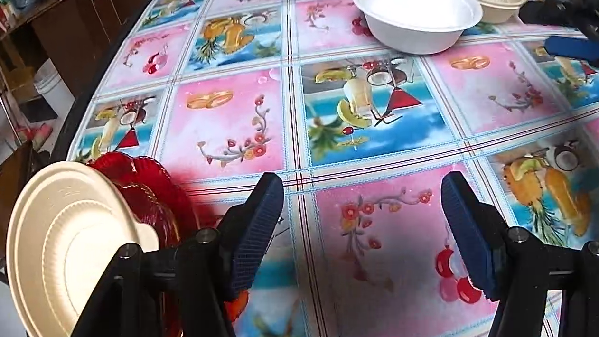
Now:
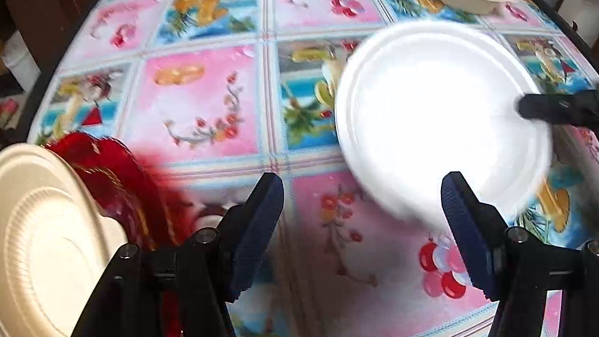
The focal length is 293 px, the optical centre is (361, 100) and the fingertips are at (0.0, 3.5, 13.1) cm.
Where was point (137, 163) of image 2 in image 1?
[172, 180]
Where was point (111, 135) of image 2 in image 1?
[147, 155]
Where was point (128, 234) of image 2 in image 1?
[162, 242]
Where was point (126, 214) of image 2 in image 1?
[161, 224]
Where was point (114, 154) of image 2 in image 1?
[150, 171]
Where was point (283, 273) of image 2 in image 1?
[305, 277]
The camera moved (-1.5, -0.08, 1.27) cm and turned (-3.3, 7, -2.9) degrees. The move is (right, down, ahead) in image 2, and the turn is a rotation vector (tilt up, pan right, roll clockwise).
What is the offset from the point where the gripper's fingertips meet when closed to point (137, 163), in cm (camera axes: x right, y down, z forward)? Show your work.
In image 1: (172, 180)
Lens distortion: too large to triangulate
Depth ≈ 13.9 cm
Right of the camera ≈ -13.9 cm
Down from the camera ≈ 3.9 cm
Offset = (right, down, depth) − fingertips = (-13.9, 3.9, 13.9) − (0.0, 3.5, 13.1) = (-13.9, 0.4, 0.8) cm
Is that point where the fingertips would close? no
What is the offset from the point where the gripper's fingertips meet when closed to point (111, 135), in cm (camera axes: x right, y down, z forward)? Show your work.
In image 1: (147, 155)
Lens distortion: too large to triangulate
Depth ≈ 18.9 cm
Right of the camera ≈ -22.4 cm
Down from the camera ≈ 3.2 cm
Offset = (right, down, depth) − fingertips = (-22.4, 3.2, 18.9) − (0.0, 3.5, 13.1) = (-22.4, -0.3, 5.8) cm
Is that point where the fingertips would close? no
